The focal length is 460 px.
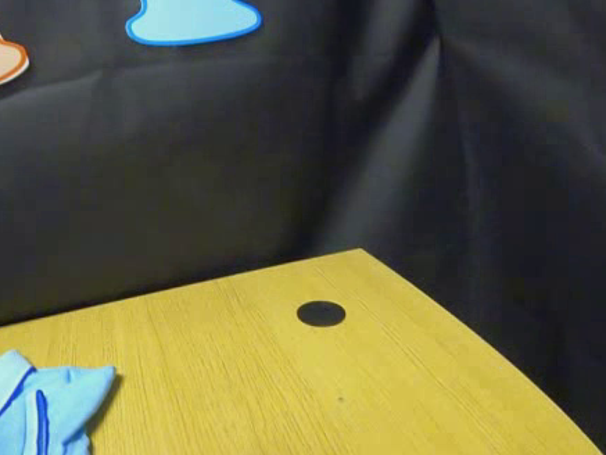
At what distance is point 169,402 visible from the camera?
1.135ft

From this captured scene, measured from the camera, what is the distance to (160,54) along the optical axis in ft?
1.541

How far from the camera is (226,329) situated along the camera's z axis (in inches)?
18.31

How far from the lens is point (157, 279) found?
0.550 metres

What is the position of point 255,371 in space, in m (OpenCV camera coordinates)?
(-0.040, 0.151, 0.396)

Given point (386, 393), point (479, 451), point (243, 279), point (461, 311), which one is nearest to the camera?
point (479, 451)

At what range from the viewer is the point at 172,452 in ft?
0.945

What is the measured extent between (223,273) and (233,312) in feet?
0.369

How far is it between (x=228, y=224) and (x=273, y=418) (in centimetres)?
31.5

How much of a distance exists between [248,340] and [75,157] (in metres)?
0.300

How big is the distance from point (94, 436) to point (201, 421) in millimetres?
93

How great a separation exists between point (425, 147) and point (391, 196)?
0.117 m

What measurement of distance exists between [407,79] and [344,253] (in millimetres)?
340

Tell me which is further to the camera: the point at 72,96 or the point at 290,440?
the point at 72,96

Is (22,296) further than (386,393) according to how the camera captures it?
Yes

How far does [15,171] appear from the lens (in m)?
0.416

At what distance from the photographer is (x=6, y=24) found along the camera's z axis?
1.217 feet

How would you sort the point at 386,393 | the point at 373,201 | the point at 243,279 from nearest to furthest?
the point at 386,393
the point at 243,279
the point at 373,201

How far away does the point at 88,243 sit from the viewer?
487mm

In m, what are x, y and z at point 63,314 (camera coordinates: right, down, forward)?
(-0.301, 0.120, 0.490)

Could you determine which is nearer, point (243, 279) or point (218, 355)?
point (218, 355)

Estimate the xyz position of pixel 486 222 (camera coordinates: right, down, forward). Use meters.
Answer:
(0.363, -0.030, 0.818)

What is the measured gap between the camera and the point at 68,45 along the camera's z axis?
414 millimetres
